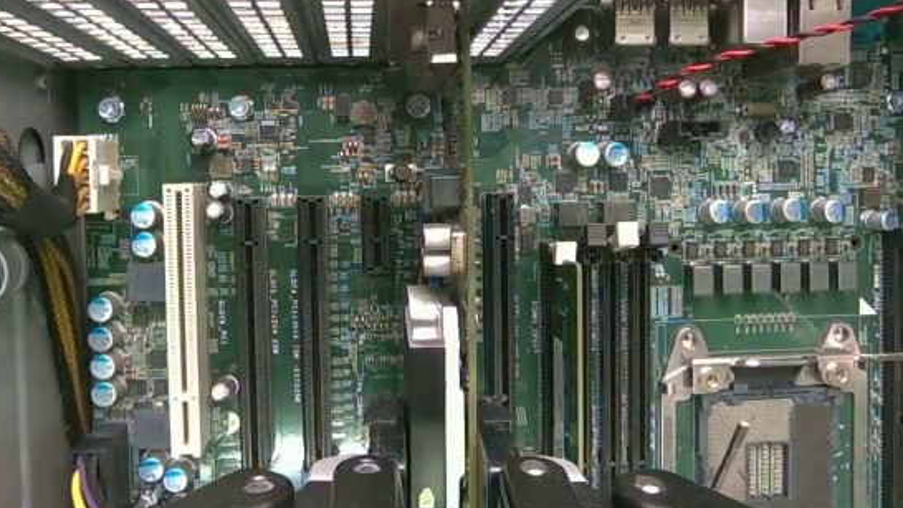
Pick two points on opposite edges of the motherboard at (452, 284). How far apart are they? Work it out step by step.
Physical span ~ 27.7 cm
Edges: (87, 277), (884, 294)
Span in pixels = sqrt((884 - 87)**2 + (294 - 277)**2) = 797 px
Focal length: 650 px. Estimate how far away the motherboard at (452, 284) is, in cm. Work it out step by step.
Distance = focal length * physical span / span in pixels = 650 * 27.7 / 797 = 22.6 cm
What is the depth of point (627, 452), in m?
0.223
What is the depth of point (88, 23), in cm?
15.6
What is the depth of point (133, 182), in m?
0.213
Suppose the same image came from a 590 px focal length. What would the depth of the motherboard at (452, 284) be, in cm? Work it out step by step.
Distance = focal length * physical span / span in pixels = 590 * 27.7 / 797 = 20.5 cm
